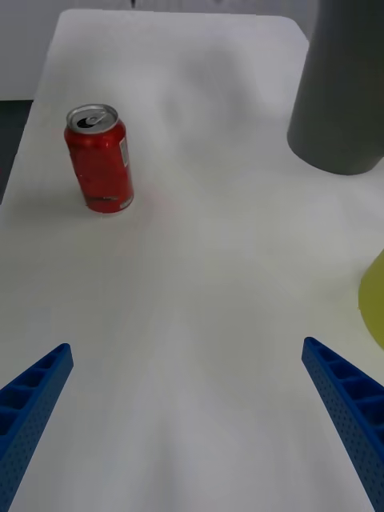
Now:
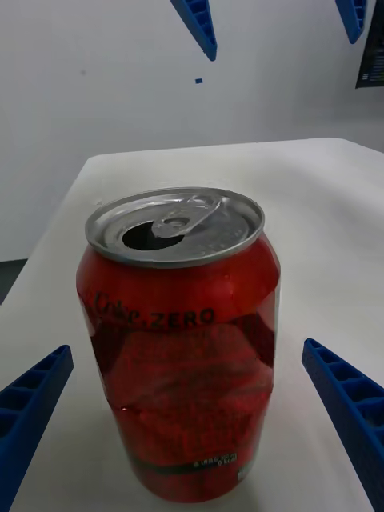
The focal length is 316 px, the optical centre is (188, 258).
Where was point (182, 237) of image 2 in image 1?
[94, 124]
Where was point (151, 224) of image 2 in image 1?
[86, 118]
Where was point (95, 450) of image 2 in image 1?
[73, 201]
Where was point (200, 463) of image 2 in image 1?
[105, 197]
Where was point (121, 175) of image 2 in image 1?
[90, 44]
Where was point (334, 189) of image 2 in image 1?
[247, 80]
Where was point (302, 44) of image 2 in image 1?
out of view
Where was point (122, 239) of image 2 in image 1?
[77, 123]
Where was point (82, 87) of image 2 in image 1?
out of view
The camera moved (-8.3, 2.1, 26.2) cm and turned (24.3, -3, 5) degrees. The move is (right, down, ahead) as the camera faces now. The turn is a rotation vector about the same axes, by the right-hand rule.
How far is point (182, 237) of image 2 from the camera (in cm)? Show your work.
Match in image 1: (94, 124)
Lens distortion: small
Corrected for the turn = (94, 124) rotated by (-24.3, 3, -5) degrees = (113, 273)
Parallax in x = 113 - 182 = -69 px
Pixels from centre = 113 - 188 = -75 px
Depth = (focal length × move right - pixels from centre × move ahead) / parallax = (316 × (-8.3) - (-75) × 26.2) / (-69) = (-2622.8 - (-1965)) / (-69) = -657.8 / (-69) = 9.5 cm
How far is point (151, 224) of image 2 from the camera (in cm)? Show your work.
Match in image 1: (86, 118)
Lens distortion: small
Corrected for the turn = (86, 118) rotated by (-24.3, 3, -5) degrees = (106, 269)
Parallax in x = 106 - 151 = -45 px
Pixels from centre = 106 - 188 = -82 px
Depth = (focal length × move right - pixels from centre × move ahead) / parallax = (316 × (-8.3) - (-82) × 26.2) / (-45) = (-2622.8 - (-2148.4)) / (-45) = -474.4 / (-45) = 10.5 cm
